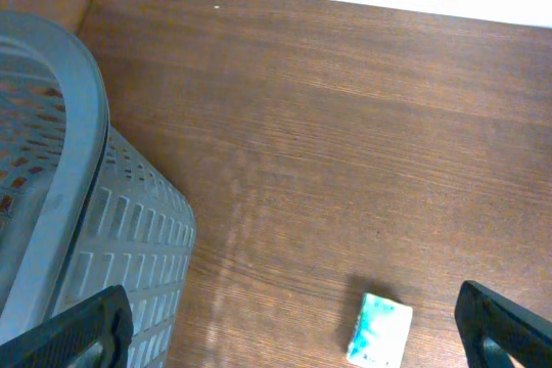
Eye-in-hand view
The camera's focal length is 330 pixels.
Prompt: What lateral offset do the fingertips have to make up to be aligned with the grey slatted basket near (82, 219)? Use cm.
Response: left: 9.9 cm

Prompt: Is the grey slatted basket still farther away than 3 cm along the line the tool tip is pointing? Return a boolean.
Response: true

